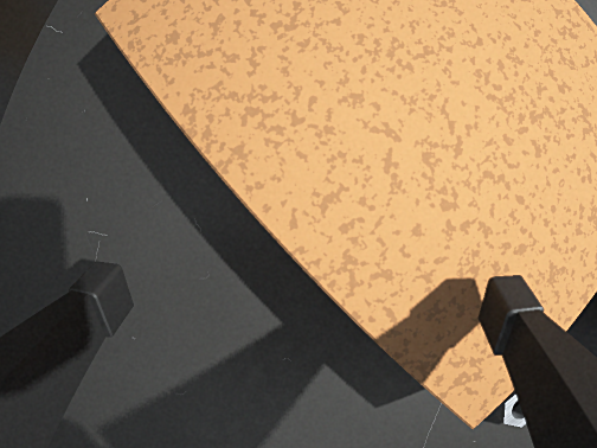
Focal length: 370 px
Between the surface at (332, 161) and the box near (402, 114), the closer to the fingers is the surface at (332, 161).
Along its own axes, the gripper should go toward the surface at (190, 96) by 3.1 cm to the left and 4.9 cm up.
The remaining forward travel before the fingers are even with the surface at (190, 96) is 2.5 cm.
